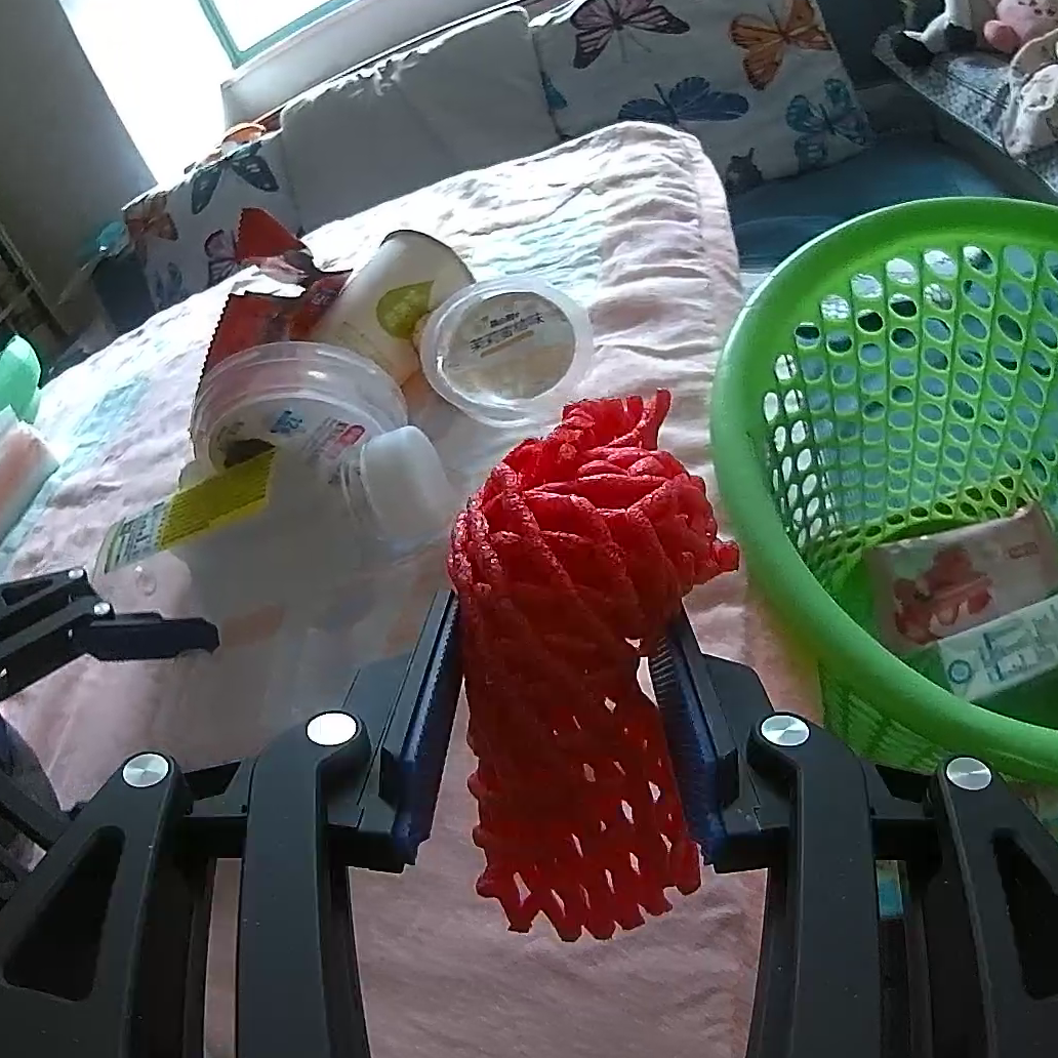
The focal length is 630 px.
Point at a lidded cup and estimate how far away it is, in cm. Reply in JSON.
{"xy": [505, 349], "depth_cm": 25.5}
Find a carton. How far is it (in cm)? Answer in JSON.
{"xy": [982, 599], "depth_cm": 30.7}
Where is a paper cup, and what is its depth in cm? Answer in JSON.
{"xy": [399, 291], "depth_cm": 29.4}
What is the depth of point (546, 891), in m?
0.09
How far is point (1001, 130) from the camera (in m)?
0.69
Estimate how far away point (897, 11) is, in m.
0.91
